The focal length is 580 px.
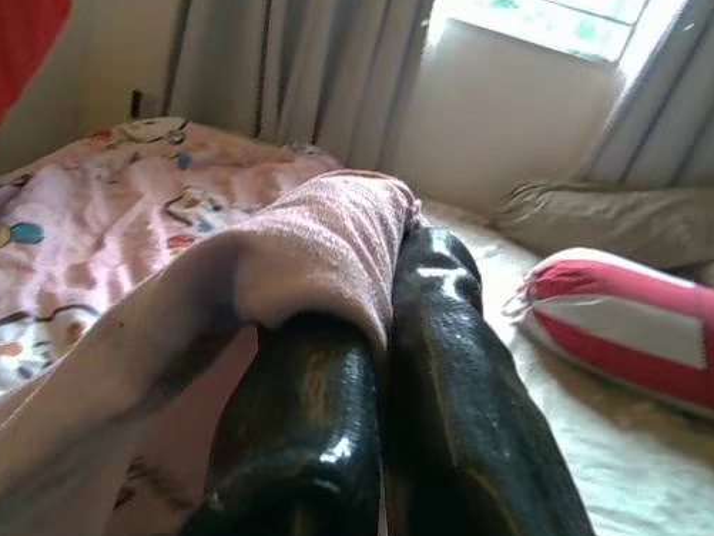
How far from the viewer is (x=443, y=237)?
104 millimetres

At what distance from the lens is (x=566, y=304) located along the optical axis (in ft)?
3.316

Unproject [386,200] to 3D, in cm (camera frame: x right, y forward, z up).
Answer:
(0.5, 10.6, 1.3)

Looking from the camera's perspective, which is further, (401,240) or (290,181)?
(290,181)

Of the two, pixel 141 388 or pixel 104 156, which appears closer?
pixel 141 388

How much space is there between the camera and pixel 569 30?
153.8 centimetres

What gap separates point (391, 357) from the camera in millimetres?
68

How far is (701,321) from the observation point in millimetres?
963

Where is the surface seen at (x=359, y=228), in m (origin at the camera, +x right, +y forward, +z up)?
(0.000, 0.082, 0.006)

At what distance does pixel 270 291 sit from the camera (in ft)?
0.217

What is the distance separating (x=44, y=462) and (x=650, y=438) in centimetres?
100.9

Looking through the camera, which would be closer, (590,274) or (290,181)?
(590,274)

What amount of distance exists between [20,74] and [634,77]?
1.388 metres

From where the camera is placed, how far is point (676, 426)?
3.221 feet

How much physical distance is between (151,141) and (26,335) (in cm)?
79.1

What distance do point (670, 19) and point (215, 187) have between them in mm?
1173

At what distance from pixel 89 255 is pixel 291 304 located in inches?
33.53

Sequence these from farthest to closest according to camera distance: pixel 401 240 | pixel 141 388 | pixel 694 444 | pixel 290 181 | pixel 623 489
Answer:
pixel 290 181
pixel 694 444
pixel 623 489
pixel 401 240
pixel 141 388

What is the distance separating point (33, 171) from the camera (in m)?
0.929

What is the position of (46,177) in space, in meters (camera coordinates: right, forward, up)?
(-0.518, 0.910, 0.150)

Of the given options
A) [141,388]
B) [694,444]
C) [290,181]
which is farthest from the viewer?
[290,181]

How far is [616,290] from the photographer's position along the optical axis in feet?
3.250

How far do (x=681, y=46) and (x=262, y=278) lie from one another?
5.551 feet
